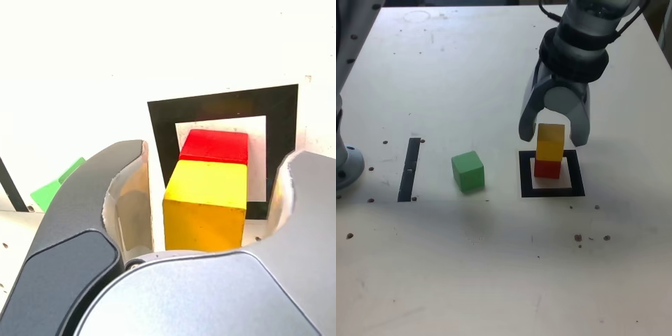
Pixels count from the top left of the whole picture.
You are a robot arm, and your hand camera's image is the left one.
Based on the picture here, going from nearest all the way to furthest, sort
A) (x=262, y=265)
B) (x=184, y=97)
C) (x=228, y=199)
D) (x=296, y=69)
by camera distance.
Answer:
(x=262, y=265), (x=228, y=199), (x=296, y=69), (x=184, y=97)

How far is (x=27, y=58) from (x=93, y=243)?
192 mm

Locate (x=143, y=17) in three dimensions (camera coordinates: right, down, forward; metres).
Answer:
(-0.015, -0.094, 0.169)

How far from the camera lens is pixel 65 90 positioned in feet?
0.683

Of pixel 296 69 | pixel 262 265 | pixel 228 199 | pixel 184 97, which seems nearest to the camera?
pixel 262 265

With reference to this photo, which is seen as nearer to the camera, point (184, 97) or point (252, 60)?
point (252, 60)

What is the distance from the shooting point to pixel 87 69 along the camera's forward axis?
195 mm

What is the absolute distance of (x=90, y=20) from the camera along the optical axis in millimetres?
177

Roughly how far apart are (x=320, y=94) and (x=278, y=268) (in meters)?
0.144

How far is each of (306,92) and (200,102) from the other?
6.4cm

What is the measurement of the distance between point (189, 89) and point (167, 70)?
2.0cm

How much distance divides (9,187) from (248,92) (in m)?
0.260

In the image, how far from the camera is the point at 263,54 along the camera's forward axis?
165 mm

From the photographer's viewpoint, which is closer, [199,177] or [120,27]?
[199,177]

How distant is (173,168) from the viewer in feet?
0.726

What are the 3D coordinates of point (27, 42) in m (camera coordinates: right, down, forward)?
(-0.106, -0.094, 0.196)

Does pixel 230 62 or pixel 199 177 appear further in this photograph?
pixel 230 62

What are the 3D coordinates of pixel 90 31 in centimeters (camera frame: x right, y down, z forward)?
(-5.3, -9.3, 18.1)

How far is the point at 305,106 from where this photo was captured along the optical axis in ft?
0.572

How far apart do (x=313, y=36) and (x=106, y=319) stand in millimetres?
171

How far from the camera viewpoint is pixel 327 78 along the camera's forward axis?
164mm

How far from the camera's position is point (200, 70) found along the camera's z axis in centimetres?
17.8

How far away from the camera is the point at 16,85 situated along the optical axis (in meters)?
0.217
